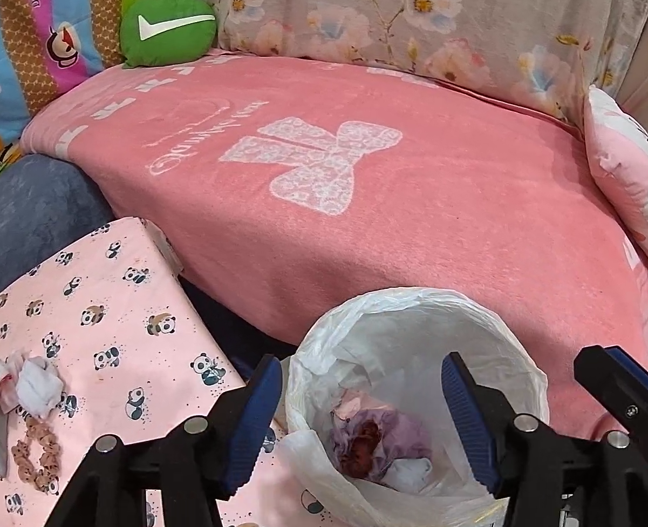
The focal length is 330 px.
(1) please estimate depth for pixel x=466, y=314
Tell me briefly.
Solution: Approximately 32.4 centimetres.
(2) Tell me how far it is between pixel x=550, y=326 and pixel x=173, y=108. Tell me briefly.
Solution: 74.9 centimetres
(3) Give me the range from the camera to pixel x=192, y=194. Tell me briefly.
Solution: Around 41.3 centimetres.
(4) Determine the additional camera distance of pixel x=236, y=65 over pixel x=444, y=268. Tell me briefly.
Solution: Something like 47.2 centimetres.
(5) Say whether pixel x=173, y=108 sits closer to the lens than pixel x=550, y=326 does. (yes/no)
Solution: No.
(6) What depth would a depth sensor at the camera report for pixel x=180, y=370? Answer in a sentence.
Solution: That's 28.7 centimetres.
